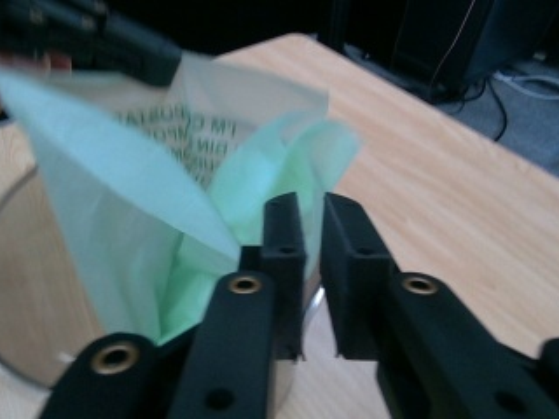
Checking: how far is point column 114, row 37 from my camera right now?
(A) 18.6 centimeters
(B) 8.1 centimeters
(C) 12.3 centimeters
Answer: A
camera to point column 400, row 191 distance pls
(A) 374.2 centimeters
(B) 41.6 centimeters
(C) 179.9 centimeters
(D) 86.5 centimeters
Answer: B
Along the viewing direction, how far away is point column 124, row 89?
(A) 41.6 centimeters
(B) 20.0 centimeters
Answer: B
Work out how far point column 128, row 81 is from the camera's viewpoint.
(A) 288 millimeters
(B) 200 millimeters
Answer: B
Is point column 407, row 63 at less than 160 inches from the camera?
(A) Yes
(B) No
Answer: A
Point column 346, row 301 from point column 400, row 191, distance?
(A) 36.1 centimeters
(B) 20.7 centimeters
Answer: A
